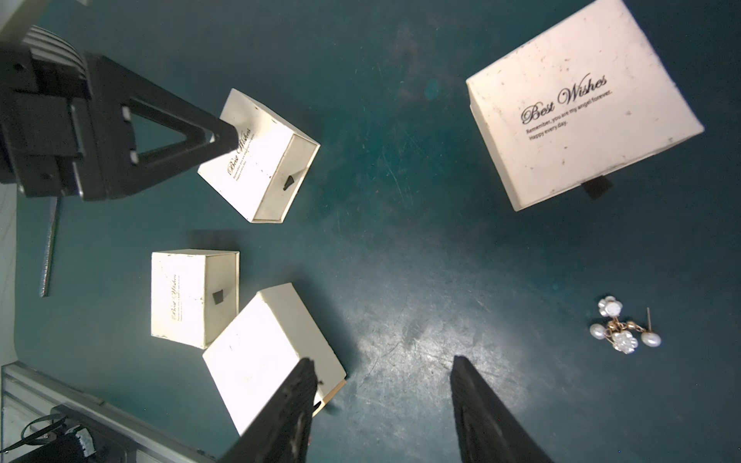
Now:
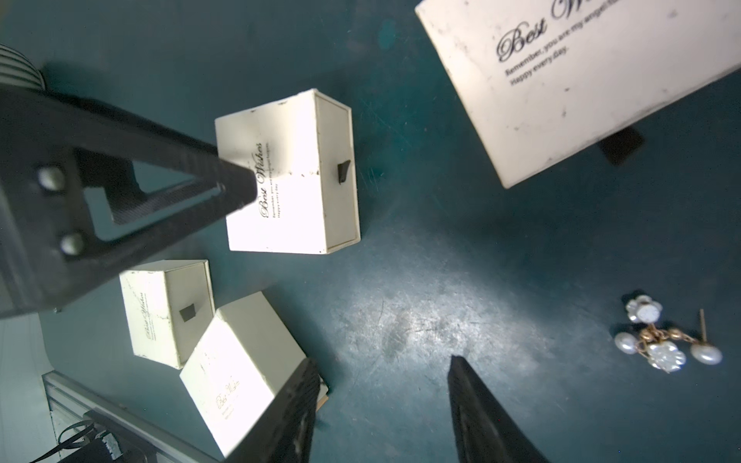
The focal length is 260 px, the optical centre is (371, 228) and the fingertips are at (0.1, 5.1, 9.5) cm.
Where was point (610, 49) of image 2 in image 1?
[592, 127]
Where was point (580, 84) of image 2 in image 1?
[573, 145]
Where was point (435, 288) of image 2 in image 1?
[453, 285]
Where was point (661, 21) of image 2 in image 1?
[622, 116]
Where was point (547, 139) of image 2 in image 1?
[552, 177]
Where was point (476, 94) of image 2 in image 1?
[505, 142]
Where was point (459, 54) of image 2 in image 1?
[495, 114]
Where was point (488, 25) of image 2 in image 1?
[516, 99]
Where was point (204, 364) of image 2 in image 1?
[233, 343]
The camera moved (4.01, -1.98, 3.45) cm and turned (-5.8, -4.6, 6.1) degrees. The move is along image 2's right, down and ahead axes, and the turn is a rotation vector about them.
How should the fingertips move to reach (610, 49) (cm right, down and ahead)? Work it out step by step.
In image 1: (592, 127)
Lens distortion: small
With the camera's turn undone = (592, 127) rotated by (5.8, 4.6, -6.1) degrees = (629, 58)
Shift in x = 629 - 610 = 19 px
Pixels from centre = 629 - 371 = 258 px
Depth = (focal length * move right - pixels from centre * move ahead) / shift = (260 * 4.01 - 258 * 3.45) / 19 = (1042.6 - 890.1) / 19 = 152.5 / 19 = 8.0 cm
Right of the camera ≈ 7.4 cm
Down from the camera ≈ -5.2 cm
Offset = (right, down, depth) - fingertips = (7.4, -5.2, 8.0) - (0.1, 5.1, 9.5) = (7.3, -10.3, -1.5) cm
Between the fingers? no
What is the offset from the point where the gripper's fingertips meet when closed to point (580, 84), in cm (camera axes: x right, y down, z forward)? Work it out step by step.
In image 1: (573, 145)
Lens distortion: small
With the camera's turn undone = (573, 145) rotated by (5.8, 4.6, -6.1) degrees = (606, 83)
Shift in x = 606 - 580 = 26 px
Pixels from centre = 606 - 371 = 235 px
Depth = (focal length * move right - pixels from centre * move ahead) / shift = (260 * 4.01 - 235 * 3.45) / 26 = (1042.6 - 810.75) / 26 = 231.85 / 26 = 8.9 cm
Right of the camera ≈ 7.2 cm
Down from the camera ≈ -4.6 cm
Offset = (right, down, depth) - fingertips = (7.2, -4.6, 8.9) - (0.1, 5.1, 9.5) = (7.1, -9.7, -0.6) cm
Between the fingers? no
